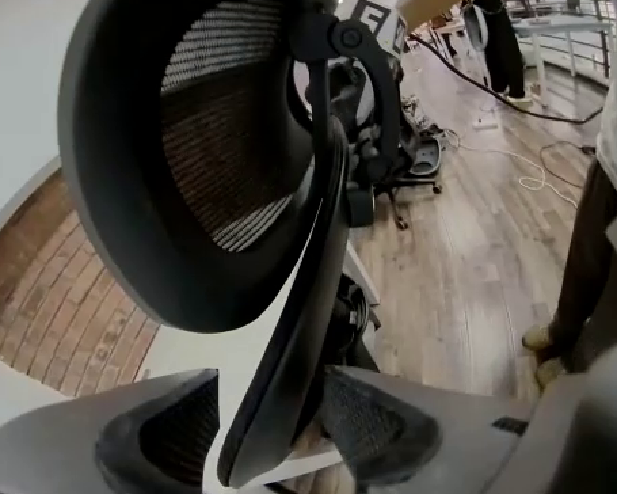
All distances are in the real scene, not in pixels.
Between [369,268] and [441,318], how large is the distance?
1.953ft

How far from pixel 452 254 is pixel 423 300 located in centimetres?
36.6

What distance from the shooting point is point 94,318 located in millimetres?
442

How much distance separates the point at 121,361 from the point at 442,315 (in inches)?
59.35

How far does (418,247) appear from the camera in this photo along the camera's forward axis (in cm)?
137.3

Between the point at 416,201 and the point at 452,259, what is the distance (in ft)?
2.171

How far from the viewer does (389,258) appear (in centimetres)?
144.1

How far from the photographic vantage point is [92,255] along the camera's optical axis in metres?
0.476

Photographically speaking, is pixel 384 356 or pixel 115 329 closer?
pixel 115 329

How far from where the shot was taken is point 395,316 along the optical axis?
113.7 centimetres

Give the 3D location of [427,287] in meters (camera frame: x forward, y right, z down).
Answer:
(1.158, 0.720, 0.225)

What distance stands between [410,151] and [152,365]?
1.914 meters

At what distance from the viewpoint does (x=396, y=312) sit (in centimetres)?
114.9

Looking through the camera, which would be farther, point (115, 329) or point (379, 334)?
point (379, 334)

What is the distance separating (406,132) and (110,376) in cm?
212.7

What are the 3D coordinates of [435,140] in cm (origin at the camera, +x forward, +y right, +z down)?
(183.5, 128.8, -106.0)

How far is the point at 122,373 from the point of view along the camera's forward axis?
475 mm

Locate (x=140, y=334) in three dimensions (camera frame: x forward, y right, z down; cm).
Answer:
(59.2, -65.5, 34.2)

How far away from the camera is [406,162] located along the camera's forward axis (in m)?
1.468

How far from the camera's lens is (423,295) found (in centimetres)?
113.6

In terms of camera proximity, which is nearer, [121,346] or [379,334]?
[121,346]
